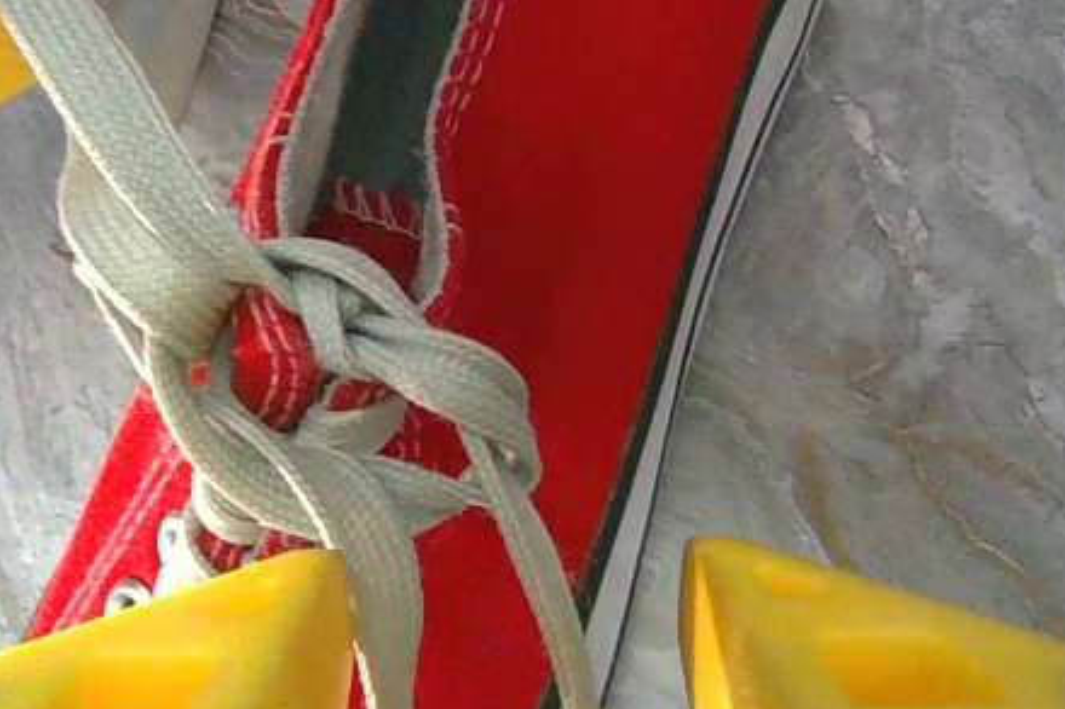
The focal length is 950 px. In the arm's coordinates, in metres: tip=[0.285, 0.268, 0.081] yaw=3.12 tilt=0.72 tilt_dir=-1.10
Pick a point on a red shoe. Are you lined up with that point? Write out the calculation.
Red shoe: at (545, 59)
Where the gripper would land, going straight down: (615, 539)
Gap right in the image: about -0.003 m
Gap up in the image: about 0.062 m
Image right, in the arm's axes = (cos(yaw), sin(yaw)) = (cos(3.12), sin(3.12)) = (-1.000, 0.022)
Image up, in the arm's axes = (-sin(yaw), cos(yaw)) = (-0.022, -1.000)
Move = gap right * image right + gap up * image up = -0.003 * (-1.000, 0.022) + 0.062 * (-0.022, -1.000) = (0.002, -0.062) m
Goal = tip + move = (0.285, 0.268) + (0.002, -0.062) = (0.287, 0.206) m
Length of the move = sqrt(0.002^2 + (-0.062)^2) = 0.062 m
Lined up (within 0.02 m)? 0.062 >= 0.02, so no
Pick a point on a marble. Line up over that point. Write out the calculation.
Marble: at (981, 385)
Where the gripper would land, going straight down: (615, 539)
Gap right in the image: about 0.048 m
Gap up in the image: about 0.019 m
Image right, in the arm's axes = (cos(yaw), sin(yaw)) = (cos(3.12), sin(3.12)) = (-1.000, 0.022)
Image up, in the arm's axes = (-sin(yaw), cos(yaw)) = (-0.022, -1.000)
Move = gap right * image right + gap up * image up = 0.048 * (-1.000, 0.022) + 0.019 * (-0.022, -1.000) = (-0.048, -0.018) m
Goal = tip + move = (0.285, 0.268) + (-0.048, -0.018) = (0.237, 0.250) m
Length of the move = sqrt((-0.048)^2 + (-0.018)^2) = 0.051 m
Already lined up (within 0.02 m)? 0.051 >= 0.02, so no
